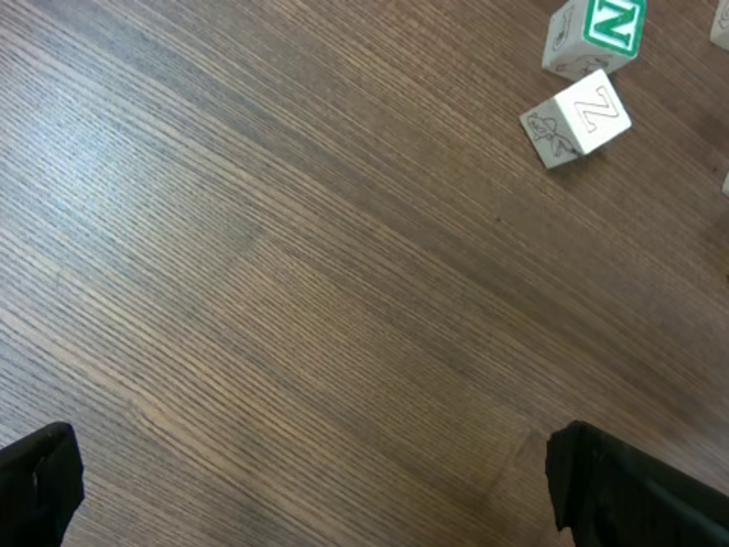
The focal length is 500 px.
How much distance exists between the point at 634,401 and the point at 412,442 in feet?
0.406

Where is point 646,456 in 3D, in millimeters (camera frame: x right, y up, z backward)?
(44, -29, -80)

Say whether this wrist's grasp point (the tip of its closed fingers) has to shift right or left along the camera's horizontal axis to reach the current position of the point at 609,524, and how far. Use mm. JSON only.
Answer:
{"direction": "right", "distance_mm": 49}

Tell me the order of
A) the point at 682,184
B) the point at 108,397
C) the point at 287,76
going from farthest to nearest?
the point at 682,184 > the point at 287,76 > the point at 108,397

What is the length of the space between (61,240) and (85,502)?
11.1cm

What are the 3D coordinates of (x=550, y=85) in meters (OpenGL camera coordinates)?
(0.097, 0.098, -0.266)

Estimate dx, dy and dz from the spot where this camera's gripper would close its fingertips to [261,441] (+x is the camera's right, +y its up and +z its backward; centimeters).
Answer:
(-3.7, -4.1, -12.3)

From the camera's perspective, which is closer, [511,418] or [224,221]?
[224,221]

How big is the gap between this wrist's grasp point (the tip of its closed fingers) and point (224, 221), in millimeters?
148

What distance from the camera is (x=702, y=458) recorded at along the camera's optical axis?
0.278m

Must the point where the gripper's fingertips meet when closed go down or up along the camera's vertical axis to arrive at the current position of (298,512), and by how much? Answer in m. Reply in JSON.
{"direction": "down", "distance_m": 0.074}

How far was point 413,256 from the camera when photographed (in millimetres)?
242

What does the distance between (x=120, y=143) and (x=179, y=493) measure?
155mm

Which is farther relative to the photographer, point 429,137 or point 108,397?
point 429,137

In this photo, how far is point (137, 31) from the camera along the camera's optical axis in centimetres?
21.4

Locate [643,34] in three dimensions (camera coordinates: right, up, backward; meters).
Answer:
(0.153, 0.132, -0.283)

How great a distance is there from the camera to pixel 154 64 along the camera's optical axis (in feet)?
0.704

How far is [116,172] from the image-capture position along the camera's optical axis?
0.208 meters

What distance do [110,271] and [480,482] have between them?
20.0cm

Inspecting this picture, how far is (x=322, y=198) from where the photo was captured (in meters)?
0.232

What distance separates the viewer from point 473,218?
0.251 meters

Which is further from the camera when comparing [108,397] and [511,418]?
[511,418]

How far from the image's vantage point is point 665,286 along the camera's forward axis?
27.8 centimetres

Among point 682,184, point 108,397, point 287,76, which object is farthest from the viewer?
point 682,184

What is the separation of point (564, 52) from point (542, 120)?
0.036m

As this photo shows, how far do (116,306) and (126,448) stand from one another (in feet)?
0.202

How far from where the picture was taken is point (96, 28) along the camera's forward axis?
20.9cm
